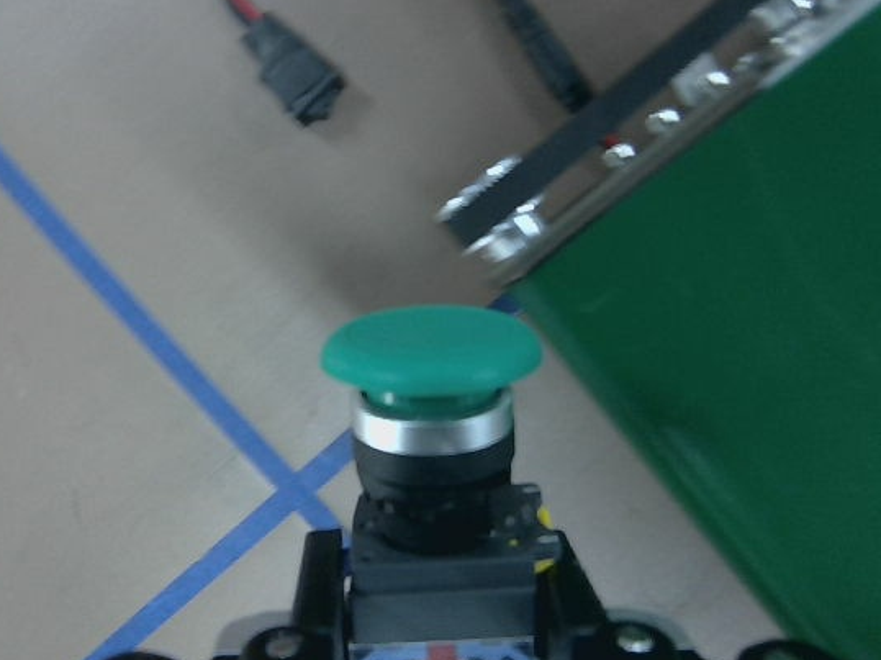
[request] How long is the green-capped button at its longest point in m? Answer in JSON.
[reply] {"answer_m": 0.041}
